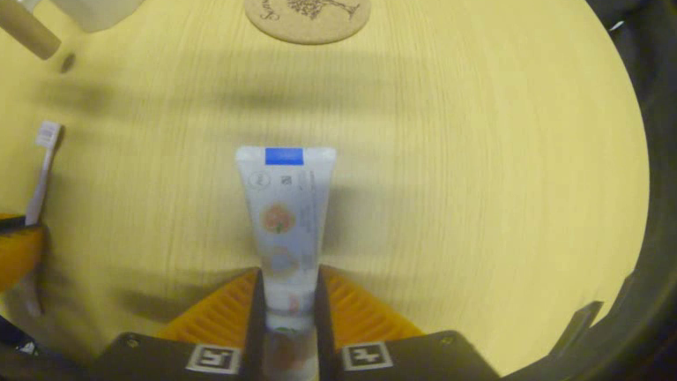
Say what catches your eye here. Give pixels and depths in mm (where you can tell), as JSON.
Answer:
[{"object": "white toothpaste tube", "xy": [284, 228]}, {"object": "round cork coaster", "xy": [307, 4], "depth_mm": 149}]

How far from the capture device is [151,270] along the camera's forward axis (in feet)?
0.415

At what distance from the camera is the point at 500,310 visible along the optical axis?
16.3 centimetres

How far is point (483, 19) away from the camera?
6.83 inches

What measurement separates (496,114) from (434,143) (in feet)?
0.199

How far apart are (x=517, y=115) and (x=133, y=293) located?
283mm

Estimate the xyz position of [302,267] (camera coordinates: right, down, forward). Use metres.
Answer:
(-0.015, 0.040, 0.125)

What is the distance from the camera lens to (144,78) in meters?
0.130

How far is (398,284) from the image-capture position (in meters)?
0.150

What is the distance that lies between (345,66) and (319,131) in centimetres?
4.9

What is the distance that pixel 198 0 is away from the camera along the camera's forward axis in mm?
137

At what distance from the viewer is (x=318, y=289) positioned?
5.21 inches

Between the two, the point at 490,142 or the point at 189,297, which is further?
the point at 490,142

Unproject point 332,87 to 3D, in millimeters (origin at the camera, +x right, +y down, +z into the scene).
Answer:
(-2, -65, 149)

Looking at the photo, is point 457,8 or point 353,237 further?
point 457,8

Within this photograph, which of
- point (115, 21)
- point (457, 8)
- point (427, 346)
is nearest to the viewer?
point (427, 346)

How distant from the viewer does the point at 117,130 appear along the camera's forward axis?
12.5 cm

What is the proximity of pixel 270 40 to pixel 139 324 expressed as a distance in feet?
0.712
